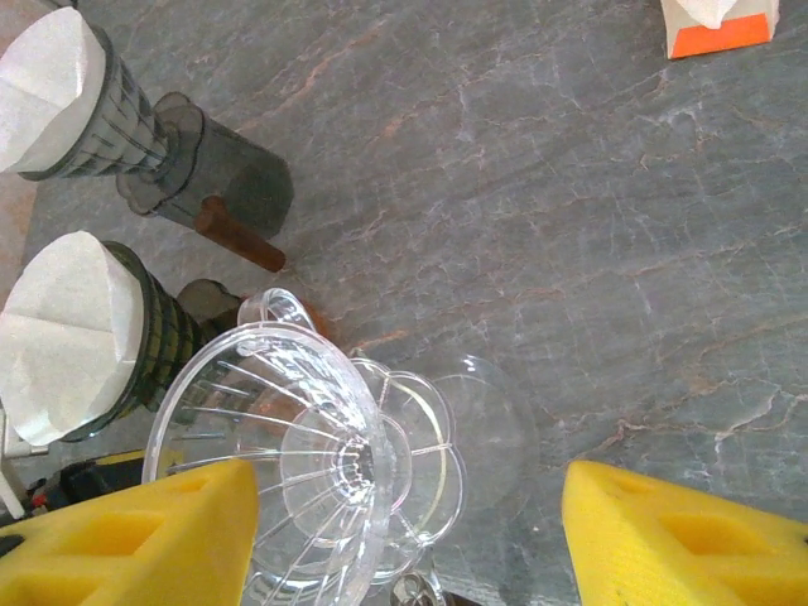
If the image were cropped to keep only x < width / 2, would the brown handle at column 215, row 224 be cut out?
no
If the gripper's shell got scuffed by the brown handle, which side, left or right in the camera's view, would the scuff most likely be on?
left
